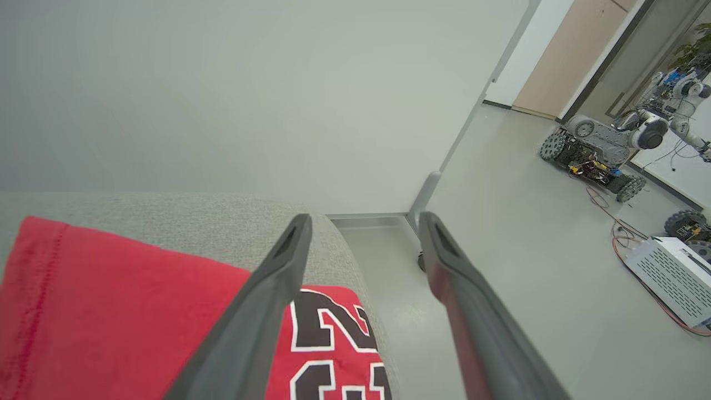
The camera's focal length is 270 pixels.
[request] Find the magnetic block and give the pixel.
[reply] No magnetic block in view.
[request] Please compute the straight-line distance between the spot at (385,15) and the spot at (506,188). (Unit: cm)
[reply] 136.6 cm.
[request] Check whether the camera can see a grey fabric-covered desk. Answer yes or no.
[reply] Yes.
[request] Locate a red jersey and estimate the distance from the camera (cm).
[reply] (138,311), 14.2 cm
